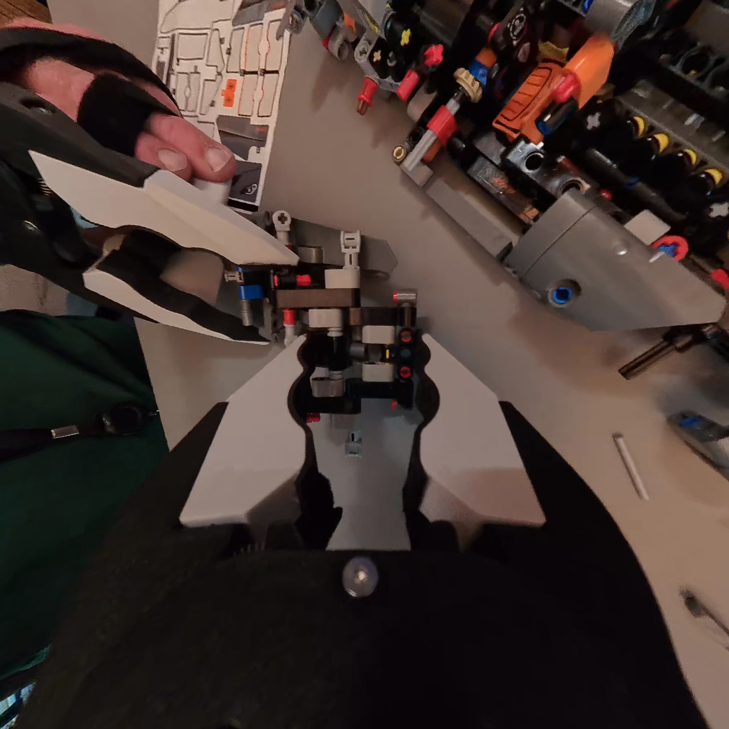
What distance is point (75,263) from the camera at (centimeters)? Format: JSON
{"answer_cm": 16}

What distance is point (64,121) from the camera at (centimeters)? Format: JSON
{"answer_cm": 11}

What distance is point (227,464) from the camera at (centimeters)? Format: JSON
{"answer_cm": 7}

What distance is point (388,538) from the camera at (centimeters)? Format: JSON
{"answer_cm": 18}

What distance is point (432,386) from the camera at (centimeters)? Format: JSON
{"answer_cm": 10}

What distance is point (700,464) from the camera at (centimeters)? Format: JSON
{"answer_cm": 11}

